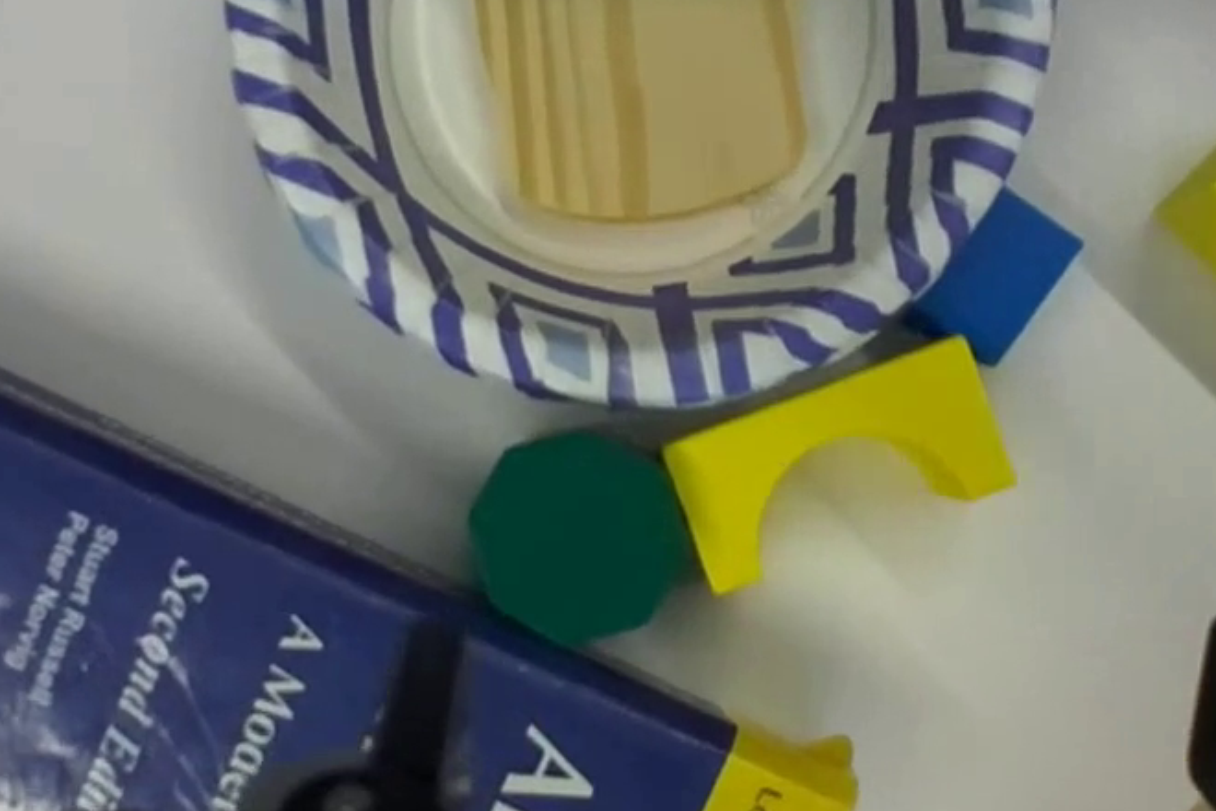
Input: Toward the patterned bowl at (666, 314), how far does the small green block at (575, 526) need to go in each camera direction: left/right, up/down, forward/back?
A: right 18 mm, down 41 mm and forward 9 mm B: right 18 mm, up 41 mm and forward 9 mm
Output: B
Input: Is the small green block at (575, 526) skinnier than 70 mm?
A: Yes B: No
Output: A
